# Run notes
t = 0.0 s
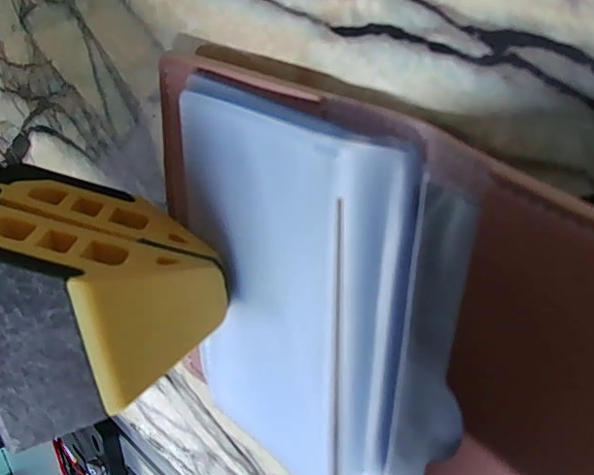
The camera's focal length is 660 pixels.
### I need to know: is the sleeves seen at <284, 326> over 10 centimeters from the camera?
Yes

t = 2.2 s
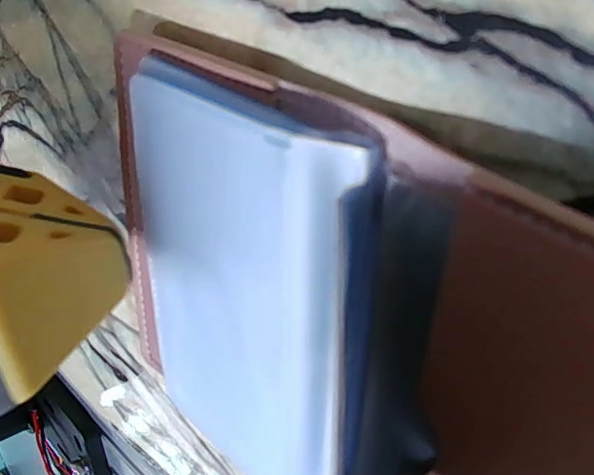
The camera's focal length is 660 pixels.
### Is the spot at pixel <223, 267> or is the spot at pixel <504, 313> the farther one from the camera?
spot at pixel <223, 267>

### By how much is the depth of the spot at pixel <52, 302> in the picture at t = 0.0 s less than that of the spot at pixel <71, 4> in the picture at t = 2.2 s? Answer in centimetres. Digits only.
4.7

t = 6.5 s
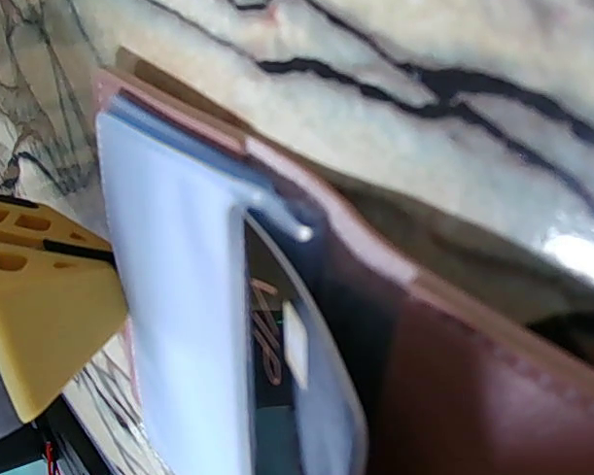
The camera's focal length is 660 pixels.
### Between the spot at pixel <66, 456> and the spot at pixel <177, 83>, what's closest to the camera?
spot at pixel <177, 83>

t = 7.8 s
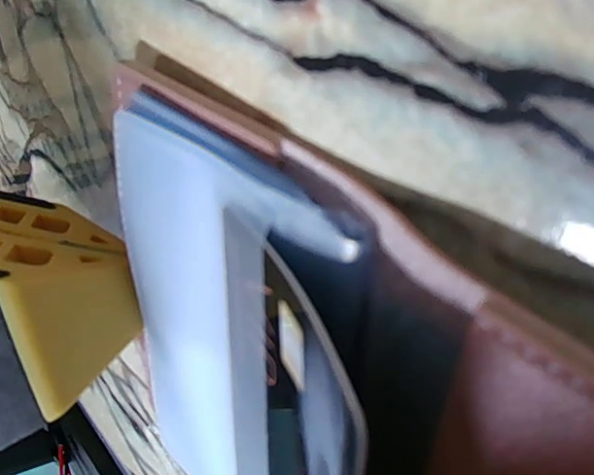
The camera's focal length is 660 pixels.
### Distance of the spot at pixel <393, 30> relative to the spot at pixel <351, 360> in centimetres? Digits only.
4.4

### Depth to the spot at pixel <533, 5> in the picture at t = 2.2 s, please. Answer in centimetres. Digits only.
7.9

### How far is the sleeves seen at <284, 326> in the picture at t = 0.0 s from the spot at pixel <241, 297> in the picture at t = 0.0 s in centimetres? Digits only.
1.7

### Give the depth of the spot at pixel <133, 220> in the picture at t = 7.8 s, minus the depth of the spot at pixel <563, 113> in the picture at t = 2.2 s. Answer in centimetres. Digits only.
5.8

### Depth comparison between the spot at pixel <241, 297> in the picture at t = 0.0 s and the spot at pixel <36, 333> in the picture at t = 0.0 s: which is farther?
spot at pixel <241, 297> in the picture at t = 0.0 s

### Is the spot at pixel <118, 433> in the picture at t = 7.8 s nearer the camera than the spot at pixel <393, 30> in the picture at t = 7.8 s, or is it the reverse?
spot at pixel <393, 30> in the picture at t = 7.8 s

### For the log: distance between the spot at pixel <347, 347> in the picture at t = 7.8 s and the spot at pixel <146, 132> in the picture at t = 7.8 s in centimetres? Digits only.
6.1

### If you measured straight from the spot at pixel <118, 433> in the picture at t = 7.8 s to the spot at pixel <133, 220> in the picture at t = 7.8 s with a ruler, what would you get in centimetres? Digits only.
15.1

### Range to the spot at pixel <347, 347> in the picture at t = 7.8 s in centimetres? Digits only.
8.9

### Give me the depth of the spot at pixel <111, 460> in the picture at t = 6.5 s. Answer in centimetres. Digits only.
27.6

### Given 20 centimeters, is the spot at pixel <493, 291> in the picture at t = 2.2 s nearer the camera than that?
Yes

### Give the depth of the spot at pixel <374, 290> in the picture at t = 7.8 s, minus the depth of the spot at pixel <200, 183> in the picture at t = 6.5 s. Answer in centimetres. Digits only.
-2.6

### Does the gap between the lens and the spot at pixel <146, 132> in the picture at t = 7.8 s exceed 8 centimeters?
Yes

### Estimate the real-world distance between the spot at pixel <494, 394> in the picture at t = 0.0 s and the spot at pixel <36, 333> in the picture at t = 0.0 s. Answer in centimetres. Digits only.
9.5

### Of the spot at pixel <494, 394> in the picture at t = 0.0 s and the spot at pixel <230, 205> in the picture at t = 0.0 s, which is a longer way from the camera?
spot at pixel <230, 205> in the picture at t = 0.0 s

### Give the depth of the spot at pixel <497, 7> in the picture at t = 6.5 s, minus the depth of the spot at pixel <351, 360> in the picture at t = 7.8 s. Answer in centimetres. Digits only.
-2.7

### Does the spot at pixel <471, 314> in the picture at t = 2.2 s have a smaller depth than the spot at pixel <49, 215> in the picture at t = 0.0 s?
Yes

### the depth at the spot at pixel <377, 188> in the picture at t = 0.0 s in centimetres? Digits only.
11.4

